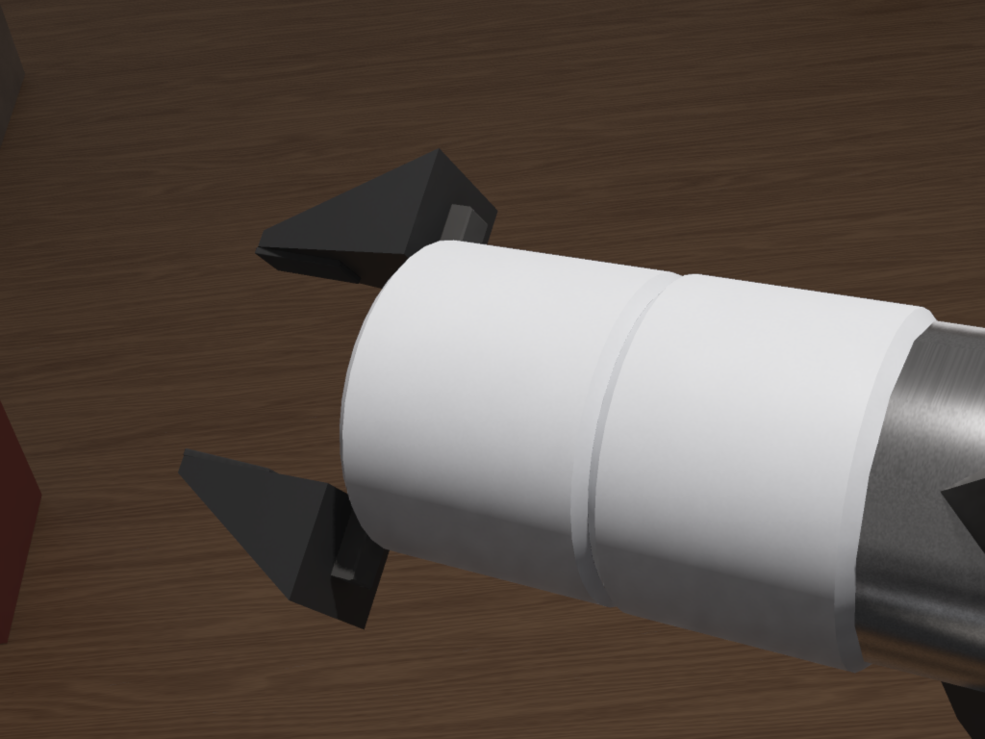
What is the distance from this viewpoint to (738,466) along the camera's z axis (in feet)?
0.950

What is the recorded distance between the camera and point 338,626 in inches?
65.47

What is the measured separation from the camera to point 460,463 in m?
0.318

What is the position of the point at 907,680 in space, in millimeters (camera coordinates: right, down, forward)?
(413, 309, 1540)

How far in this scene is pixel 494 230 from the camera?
2.143 m

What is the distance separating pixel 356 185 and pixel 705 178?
0.504m

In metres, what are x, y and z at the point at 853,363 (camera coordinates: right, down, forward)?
(0.067, -0.001, 0.289)

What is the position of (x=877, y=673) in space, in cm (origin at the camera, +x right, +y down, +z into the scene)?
(38.6, 30.4, 155.0)

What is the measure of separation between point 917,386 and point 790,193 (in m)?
1.896

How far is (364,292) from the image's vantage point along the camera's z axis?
81.65 inches

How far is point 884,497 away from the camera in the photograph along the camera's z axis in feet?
0.917

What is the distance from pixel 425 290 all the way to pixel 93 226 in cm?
200.4

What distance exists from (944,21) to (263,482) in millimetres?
2265

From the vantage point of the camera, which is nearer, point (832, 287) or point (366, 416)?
point (366, 416)

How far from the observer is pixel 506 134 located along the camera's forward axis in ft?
7.585

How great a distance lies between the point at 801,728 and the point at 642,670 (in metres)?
0.170

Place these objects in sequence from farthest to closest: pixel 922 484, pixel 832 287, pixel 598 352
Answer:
pixel 832 287 → pixel 598 352 → pixel 922 484

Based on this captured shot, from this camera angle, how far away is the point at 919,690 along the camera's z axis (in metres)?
1.530

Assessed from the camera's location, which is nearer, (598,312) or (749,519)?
(749,519)

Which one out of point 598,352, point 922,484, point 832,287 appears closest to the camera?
point 922,484

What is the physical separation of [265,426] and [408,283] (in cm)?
159.0

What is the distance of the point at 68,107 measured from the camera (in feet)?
8.185
